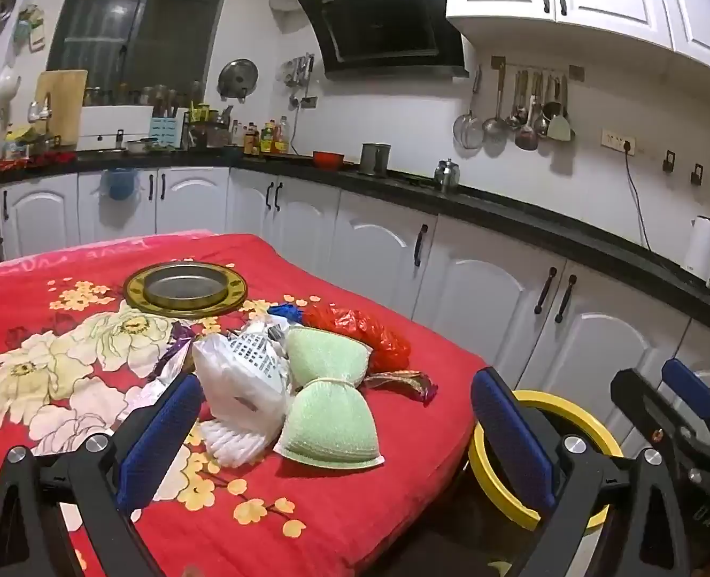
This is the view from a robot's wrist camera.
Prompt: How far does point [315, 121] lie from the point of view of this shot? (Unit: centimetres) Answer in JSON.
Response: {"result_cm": 189.6}

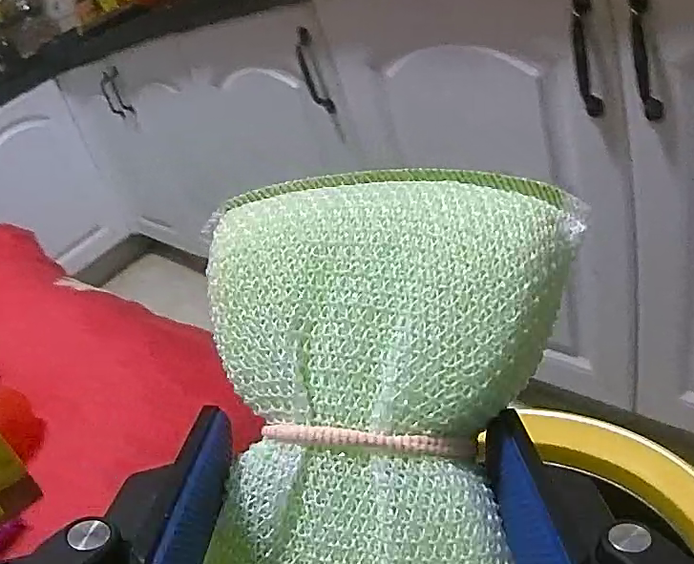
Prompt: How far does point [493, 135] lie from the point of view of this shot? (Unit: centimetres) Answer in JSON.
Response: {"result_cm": 63.3}

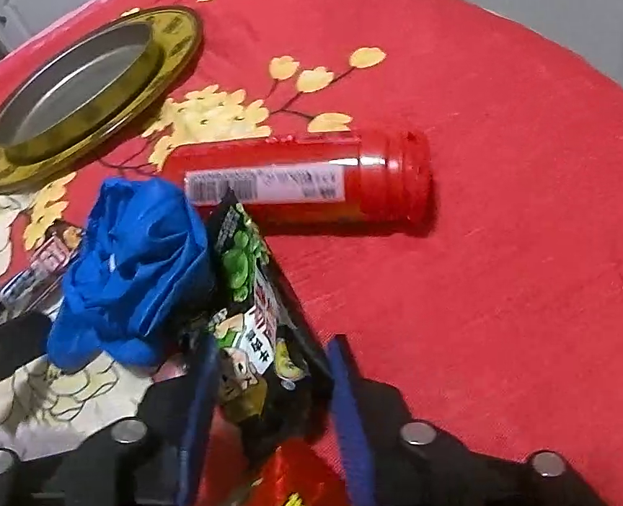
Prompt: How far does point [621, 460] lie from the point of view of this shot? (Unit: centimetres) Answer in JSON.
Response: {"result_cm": 8.7}

